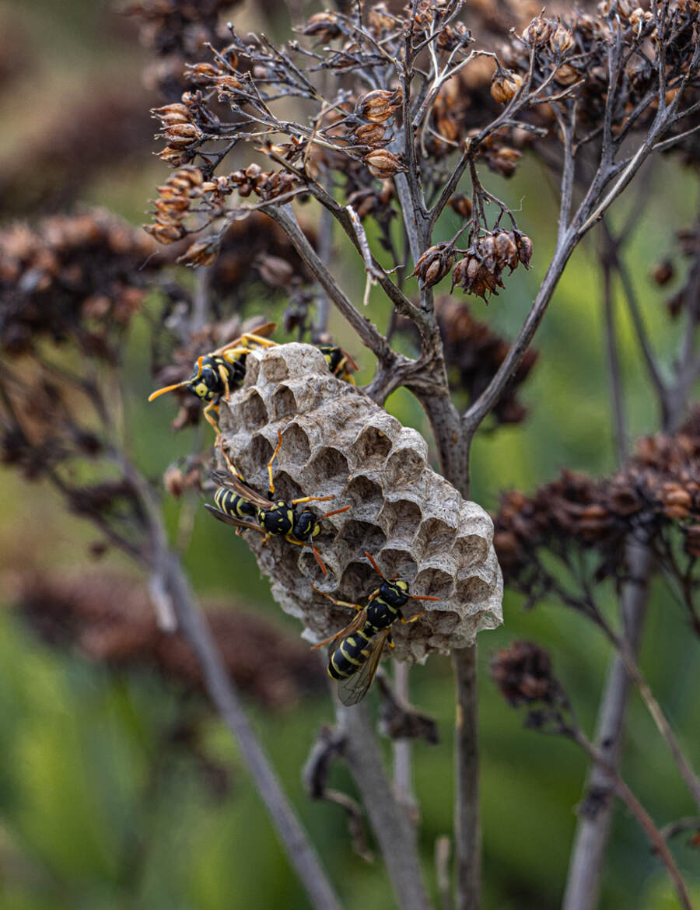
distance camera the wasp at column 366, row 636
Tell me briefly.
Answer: It's 146 mm away.
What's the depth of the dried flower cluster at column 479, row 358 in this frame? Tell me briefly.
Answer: I'd say 220 mm.
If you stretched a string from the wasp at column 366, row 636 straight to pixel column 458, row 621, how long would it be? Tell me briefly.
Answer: Somewhere around 10 mm.
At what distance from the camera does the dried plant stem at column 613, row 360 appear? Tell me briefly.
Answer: That's 227 mm.
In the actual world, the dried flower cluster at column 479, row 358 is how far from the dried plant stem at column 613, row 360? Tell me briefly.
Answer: I get 23 mm.
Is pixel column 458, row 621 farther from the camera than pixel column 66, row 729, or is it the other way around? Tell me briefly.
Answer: Pixel column 66, row 729 is the farther one.
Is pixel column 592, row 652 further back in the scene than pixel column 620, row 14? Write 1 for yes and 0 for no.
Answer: 1
